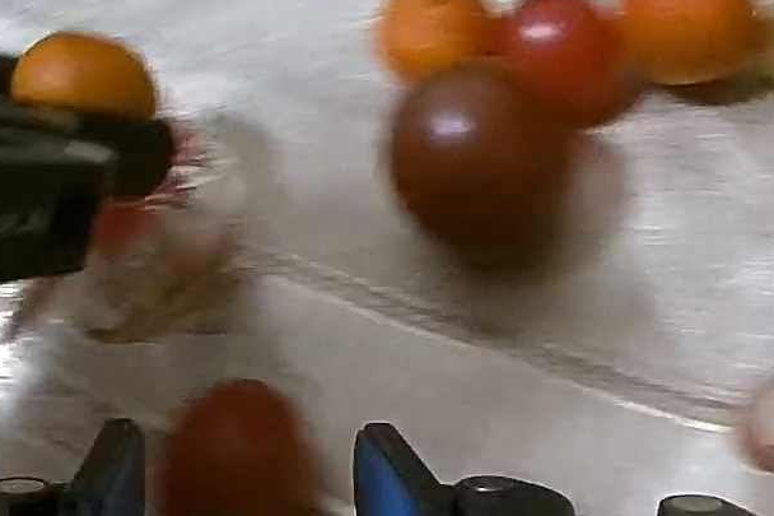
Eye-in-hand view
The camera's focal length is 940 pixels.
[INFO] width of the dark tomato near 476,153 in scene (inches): 1.6
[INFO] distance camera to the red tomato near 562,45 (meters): 0.195
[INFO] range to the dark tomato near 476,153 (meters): 0.173
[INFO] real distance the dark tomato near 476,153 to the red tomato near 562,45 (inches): 1.7
